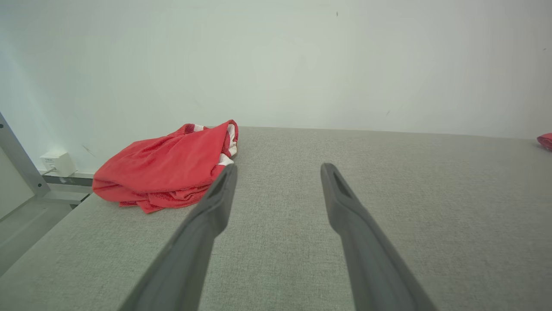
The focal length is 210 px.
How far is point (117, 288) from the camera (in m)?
0.183
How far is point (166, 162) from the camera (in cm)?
28.9
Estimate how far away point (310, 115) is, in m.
0.623
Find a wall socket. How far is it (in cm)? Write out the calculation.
Location: (58, 163)
Edges: (52, 151), (65, 177)
Size in pixels = √((65 - 52)² + (177 - 151)²) = 29 px
True size ≈ 10.5 cm
Depth = focal length · true size / size in pixels = 210 · 10.5 / 29 = 76.0 cm
